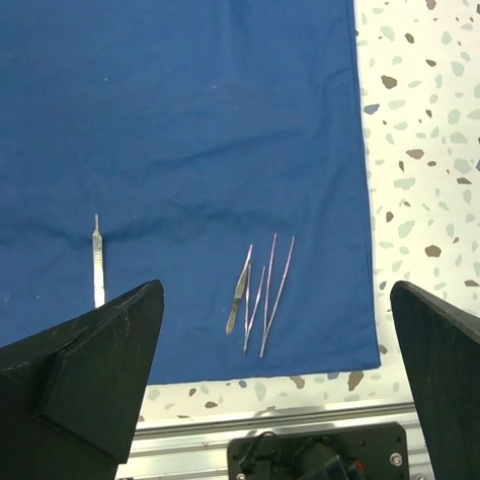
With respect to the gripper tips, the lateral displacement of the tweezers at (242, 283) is 4.0 cm to the left.
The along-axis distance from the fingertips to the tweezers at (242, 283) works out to 16.3 cm.
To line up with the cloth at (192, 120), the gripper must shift left.
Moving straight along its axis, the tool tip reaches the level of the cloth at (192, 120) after 30.2 cm.
